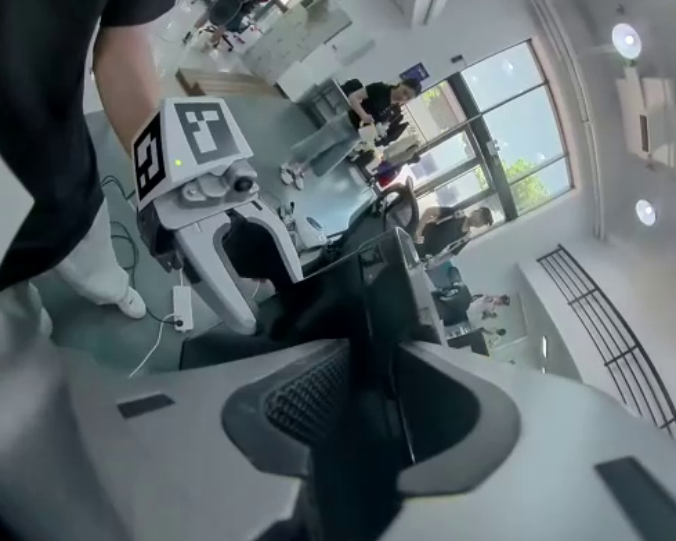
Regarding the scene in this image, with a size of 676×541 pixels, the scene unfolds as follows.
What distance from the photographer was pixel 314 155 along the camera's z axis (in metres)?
1.760

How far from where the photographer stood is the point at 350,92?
273.8 cm

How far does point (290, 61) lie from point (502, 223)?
583.2cm

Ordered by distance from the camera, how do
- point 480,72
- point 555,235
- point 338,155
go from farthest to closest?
point 555,235
point 480,72
point 338,155

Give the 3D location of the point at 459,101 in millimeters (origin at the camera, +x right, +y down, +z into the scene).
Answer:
(2256, -3239, 2768)

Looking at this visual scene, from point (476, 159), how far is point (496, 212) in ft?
5.007

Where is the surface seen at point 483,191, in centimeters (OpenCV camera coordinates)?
(335.1, -178.1, 386.7)

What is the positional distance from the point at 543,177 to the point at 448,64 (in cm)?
350.2

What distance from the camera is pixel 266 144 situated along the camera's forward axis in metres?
2.093

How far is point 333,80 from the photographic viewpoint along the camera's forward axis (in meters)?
2.705

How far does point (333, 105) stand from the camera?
3.090 meters

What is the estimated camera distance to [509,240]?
4044 mm

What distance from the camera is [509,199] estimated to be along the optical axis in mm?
3744

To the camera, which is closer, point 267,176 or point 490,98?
point 267,176

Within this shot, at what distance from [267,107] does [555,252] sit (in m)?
7.126

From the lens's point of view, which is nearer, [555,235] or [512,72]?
[512,72]

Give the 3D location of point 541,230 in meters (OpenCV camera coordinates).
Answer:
(4.982, -0.834, 3.609)

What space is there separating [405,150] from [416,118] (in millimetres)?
828

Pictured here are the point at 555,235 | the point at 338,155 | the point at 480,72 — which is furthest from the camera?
the point at 555,235

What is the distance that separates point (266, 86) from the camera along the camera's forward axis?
8.571 ft

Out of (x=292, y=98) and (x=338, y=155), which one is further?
(x=292, y=98)

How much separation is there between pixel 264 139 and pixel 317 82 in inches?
71.33

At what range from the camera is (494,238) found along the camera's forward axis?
4.161m
